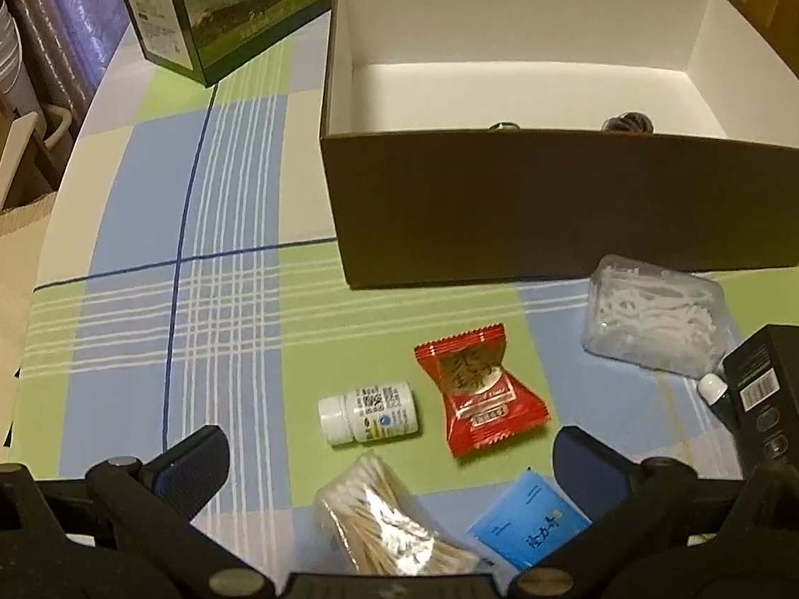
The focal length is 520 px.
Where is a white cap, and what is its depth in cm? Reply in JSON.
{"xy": [332, 414], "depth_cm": 25.2}
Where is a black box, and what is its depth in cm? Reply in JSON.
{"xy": [788, 376], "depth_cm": 20.0}
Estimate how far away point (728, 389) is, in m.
0.24
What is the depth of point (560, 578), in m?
0.06
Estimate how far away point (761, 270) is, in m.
0.30
